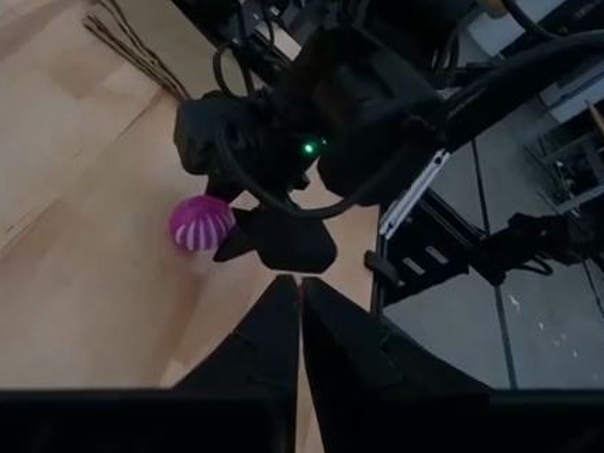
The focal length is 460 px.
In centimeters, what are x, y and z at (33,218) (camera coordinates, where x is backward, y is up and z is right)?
(-31.6, 0.6, -19.8)

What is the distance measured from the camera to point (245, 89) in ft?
1.95

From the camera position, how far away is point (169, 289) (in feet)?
1.21

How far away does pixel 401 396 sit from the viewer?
0.186 ft

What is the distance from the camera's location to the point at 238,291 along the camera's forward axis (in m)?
0.42

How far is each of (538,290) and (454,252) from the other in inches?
139.12

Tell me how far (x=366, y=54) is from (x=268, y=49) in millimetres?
429

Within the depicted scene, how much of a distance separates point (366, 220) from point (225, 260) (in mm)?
306

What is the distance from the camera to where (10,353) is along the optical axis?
26.5 centimetres

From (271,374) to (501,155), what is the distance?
220.98 inches

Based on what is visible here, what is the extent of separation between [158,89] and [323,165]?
30.4 cm

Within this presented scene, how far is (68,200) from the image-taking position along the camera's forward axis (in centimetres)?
34.4

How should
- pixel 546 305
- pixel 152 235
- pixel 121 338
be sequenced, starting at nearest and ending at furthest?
pixel 121 338, pixel 152 235, pixel 546 305

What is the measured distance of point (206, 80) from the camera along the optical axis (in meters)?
0.54

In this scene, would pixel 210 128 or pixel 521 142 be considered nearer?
pixel 210 128

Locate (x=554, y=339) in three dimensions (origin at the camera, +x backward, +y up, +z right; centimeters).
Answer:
(-355.5, -83.8, 185.1)

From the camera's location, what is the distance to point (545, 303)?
3.86 meters

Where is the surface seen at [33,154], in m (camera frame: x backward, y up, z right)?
(-0.342, 0.058, -0.215)

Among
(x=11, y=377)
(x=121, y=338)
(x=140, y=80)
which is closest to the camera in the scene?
(x=11, y=377)

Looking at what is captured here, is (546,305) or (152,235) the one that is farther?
(546,305)

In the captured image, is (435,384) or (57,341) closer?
(435,384)

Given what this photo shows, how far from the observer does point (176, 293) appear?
37.2cm

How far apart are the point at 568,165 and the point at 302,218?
662.3 centimetres
